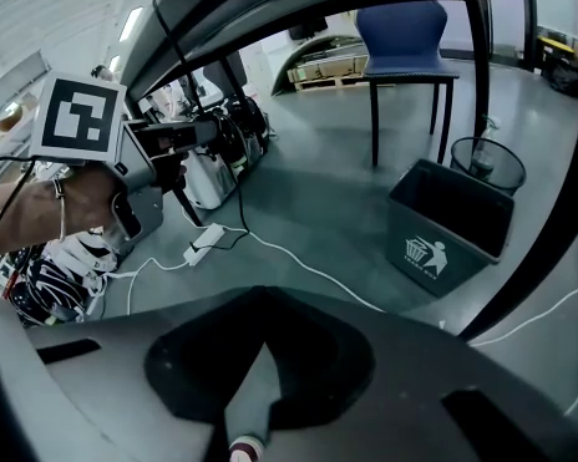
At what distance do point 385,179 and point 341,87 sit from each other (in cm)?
155.7

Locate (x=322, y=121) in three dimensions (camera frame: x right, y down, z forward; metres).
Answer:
(0.272, -0.826, 1.291)

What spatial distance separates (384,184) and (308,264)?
48.0cm

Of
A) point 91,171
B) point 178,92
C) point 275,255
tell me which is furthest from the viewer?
point 178,92

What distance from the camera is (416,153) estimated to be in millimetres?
825

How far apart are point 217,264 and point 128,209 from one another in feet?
2.230

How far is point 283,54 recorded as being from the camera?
2124mm

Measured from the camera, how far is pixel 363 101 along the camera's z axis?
4.349 ft

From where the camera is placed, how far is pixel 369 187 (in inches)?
31.36

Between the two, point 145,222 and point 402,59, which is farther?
point 402,59

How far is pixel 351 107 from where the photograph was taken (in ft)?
4.285

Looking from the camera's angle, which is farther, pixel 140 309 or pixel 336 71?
pixel 336 71

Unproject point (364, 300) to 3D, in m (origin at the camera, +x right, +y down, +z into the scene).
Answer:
(0.226, 0.212, 0.557)

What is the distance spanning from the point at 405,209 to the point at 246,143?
94.6cm

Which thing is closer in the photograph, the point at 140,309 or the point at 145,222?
the point at 145,222

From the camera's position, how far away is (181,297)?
72.8 cm

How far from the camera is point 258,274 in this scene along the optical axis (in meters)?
0.706

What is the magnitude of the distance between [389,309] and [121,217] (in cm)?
63.7

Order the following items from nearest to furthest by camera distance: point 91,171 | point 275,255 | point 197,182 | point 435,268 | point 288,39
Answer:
point 91,171
point 435,268
point 275,255
point 197,182
point 288,39

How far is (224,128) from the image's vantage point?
3.037 ft

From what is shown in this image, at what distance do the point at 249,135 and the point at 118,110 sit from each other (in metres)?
1.061

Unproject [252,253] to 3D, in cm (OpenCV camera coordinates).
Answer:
(-14.8, 9.4, 77.0)

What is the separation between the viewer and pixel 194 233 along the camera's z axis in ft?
3.126
